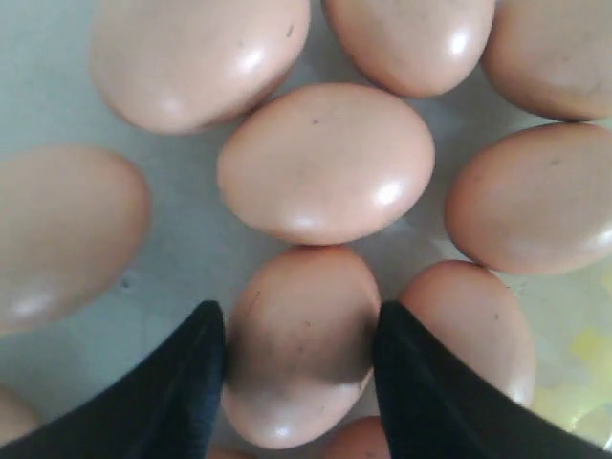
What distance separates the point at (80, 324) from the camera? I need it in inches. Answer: 5.9
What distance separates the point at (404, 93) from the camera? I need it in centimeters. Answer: 12.3
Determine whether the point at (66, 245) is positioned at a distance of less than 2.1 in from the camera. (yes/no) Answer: no
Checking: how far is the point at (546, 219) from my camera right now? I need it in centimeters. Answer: 12.3
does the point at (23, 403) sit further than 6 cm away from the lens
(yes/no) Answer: yes
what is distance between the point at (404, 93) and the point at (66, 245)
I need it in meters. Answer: 0.090
